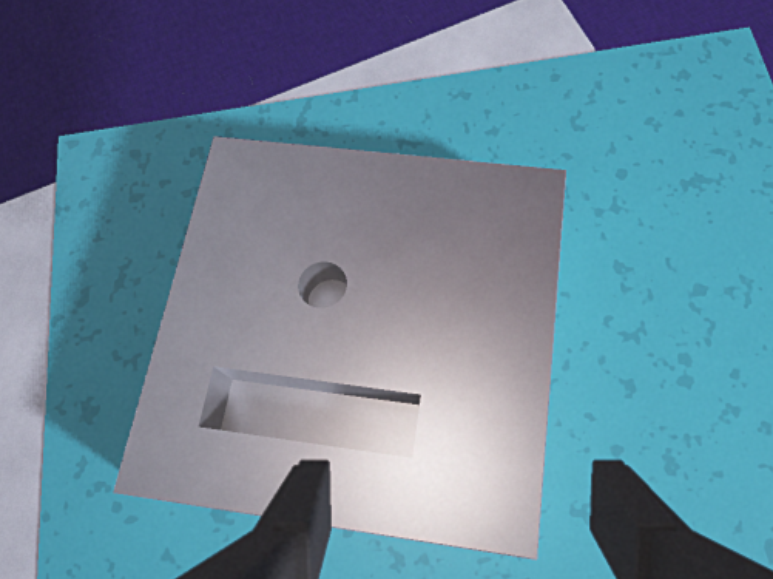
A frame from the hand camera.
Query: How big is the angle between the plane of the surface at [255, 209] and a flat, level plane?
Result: 0°.
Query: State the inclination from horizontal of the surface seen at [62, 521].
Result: 0°.
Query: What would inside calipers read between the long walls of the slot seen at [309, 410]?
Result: 27 mm.
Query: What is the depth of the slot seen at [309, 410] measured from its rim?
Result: 27 mm.
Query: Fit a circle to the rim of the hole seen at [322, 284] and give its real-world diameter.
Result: 23 mm.
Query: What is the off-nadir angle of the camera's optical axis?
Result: 21°.
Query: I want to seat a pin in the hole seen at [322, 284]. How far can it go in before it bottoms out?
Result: 23 mm.
